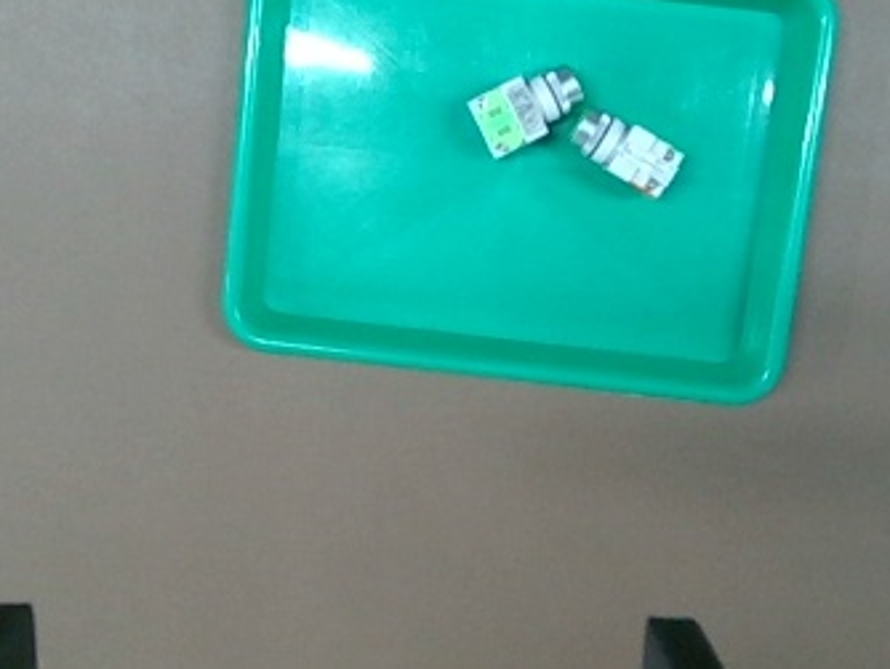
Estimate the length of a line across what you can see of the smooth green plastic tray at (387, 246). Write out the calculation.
Real span ≈ 33.9 cm
Edges: (240, 133), (812, 192)
Span in pixels = √((812 − 240)² + (192 − 133)²) = 575 px
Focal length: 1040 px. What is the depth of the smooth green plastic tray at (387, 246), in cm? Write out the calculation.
Distance from the camera = focal length × real span / span in pixels = 1040 × 33.9 / 575 = 61.3 cm
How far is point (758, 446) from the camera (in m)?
0.64
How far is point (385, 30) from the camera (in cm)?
62.2
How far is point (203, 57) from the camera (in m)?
0.63
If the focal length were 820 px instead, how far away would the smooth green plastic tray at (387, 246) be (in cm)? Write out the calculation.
Distance from the camera = focal length × real span / span in pixels = 820 × 33.9 / 575 = 48.3 cm
